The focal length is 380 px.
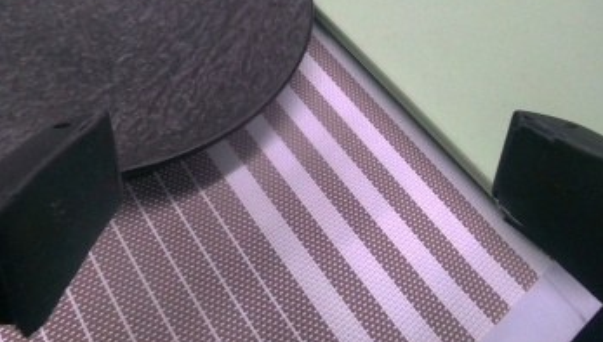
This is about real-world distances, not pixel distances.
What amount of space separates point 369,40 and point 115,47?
0.136 m

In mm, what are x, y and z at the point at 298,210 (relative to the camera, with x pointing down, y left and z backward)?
(18, 2, -169)

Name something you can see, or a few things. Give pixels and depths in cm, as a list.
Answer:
- mat [306,243]: 16.3 cm
- plate [106,46]: 17.8 cm

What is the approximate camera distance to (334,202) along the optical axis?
0.174 metres

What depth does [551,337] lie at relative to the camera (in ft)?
0.535

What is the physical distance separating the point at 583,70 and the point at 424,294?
171 mm

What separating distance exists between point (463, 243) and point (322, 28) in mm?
138

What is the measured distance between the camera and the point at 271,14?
19.2 cm

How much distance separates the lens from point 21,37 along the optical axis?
172 millimetres

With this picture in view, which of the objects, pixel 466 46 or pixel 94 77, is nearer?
pixel 94 77

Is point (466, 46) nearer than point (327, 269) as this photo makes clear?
No

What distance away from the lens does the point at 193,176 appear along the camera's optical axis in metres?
0.169

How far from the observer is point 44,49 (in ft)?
0.562

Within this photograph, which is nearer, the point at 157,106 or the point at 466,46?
the point at 157,106

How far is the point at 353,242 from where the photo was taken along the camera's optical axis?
0.547 ft

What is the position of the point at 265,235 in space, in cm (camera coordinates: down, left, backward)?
(2.8, 1.6, -16.2)

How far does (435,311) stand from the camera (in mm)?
159

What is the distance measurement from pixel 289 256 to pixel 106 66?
12.3 cm
